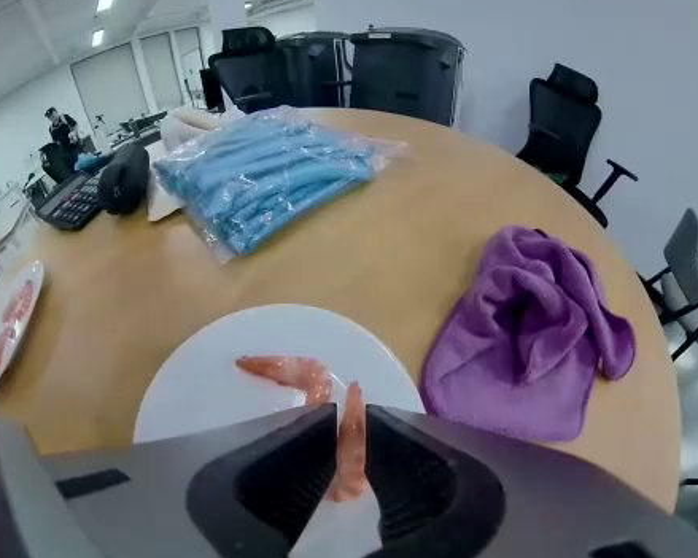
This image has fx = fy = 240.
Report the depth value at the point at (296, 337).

137 millimetres

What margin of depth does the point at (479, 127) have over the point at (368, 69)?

348 millimetres

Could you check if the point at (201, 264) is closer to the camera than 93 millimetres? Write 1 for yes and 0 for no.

0

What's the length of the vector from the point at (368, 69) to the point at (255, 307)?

1537 millimetres

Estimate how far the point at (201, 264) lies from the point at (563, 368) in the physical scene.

284 millimetres

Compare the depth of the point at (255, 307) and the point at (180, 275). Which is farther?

the point at (180, 275)

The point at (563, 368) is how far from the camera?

120 millimetres

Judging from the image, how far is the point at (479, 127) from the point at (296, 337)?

1984 millimetres

